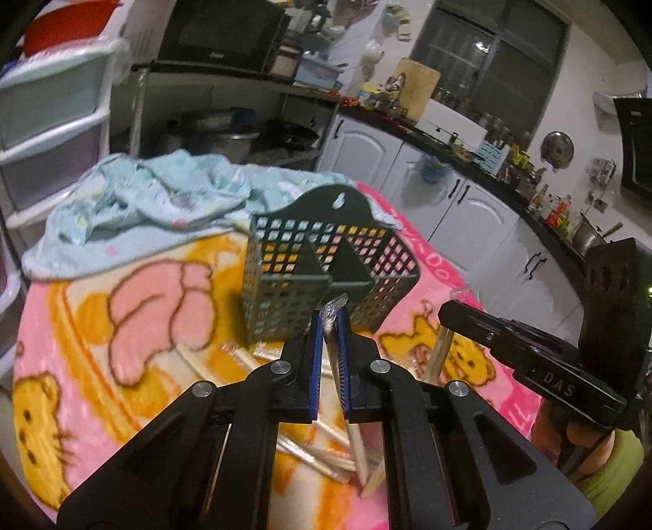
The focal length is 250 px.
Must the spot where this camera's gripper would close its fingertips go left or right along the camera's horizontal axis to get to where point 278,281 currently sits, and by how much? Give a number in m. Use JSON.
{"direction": "left", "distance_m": 0.037}

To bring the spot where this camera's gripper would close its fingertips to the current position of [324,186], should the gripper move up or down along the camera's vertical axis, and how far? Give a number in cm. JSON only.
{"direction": "up", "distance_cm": 10.5}

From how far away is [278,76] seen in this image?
0.75 m

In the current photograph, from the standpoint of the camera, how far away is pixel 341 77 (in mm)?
1383

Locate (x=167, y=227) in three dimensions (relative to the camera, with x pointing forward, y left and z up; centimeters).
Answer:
(31.8, 23.4, 4.8)

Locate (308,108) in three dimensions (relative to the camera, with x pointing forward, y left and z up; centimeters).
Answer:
(133.5, 10.7, 92.4)

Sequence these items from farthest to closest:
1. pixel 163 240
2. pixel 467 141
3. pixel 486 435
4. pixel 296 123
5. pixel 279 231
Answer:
pixel 467 141, pixel 296 123, pixel 163 240, pixel 279 231, pixel 486 435

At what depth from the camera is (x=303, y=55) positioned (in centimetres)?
81.6

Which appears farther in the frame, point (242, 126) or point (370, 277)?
point (242, 126)

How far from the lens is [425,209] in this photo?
1377 mm

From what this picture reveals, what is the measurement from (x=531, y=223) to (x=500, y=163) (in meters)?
0.74

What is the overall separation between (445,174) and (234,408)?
1437mm

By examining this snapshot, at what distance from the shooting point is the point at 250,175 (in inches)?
18.02

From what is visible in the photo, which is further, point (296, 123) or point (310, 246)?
point (296, 123)

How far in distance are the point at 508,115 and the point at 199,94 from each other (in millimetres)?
2055

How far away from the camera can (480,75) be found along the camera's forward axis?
50.51 inches

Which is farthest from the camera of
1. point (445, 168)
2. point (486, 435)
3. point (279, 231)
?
point (445, 168)

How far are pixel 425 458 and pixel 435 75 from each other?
2.06 meters

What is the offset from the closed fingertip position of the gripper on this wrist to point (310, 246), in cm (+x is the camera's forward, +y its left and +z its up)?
(12.0, 1.5, 4.8)

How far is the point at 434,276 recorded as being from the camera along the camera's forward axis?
49.1cm

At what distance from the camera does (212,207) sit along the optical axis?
34.8 centimetres

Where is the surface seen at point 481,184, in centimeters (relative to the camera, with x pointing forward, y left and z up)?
(116.0, -86.1, 42.1)

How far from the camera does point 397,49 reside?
1.35 m

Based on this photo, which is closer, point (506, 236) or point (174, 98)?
point (174, 98)

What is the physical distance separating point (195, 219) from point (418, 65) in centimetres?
192.3

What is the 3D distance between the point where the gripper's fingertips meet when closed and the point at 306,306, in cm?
10.4

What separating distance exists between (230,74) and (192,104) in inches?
16.31
